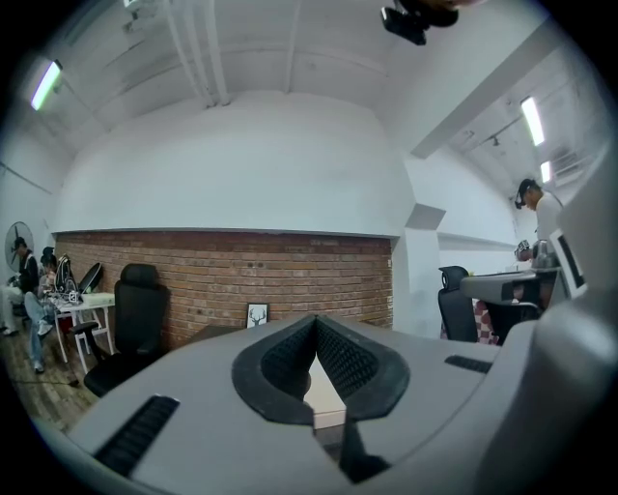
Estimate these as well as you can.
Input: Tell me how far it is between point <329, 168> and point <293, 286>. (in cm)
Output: 91.5 centimeters.
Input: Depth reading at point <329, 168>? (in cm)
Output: 103.0 centimeters.
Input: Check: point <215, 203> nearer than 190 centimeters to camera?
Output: Yep.
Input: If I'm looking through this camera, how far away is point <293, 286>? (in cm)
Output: 97.8 centimeters.
